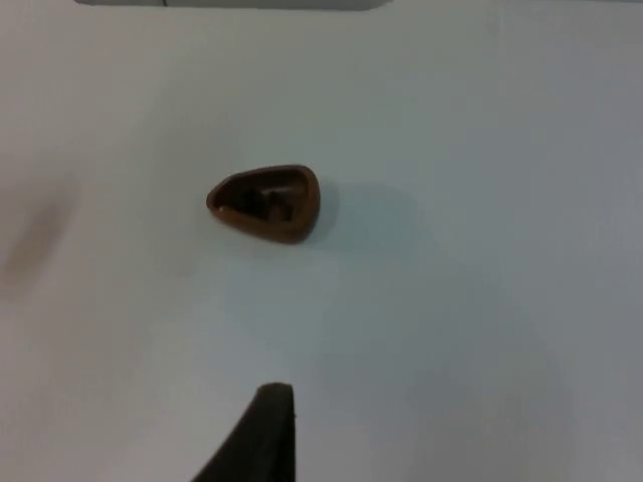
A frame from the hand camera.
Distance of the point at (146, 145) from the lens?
57.9 centimetres
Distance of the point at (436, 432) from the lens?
39.6 centimetres
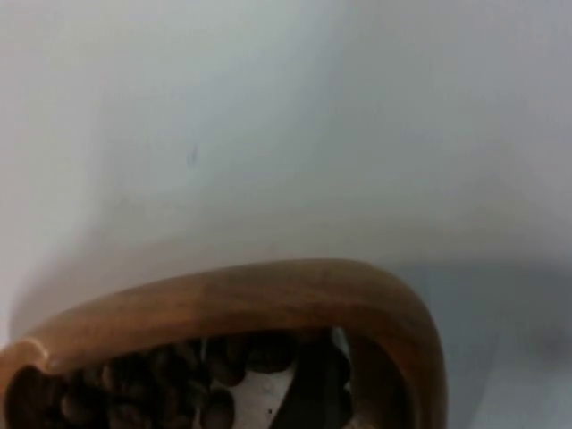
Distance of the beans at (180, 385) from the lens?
11.4 centimetres
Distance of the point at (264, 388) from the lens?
11.7 centimetres
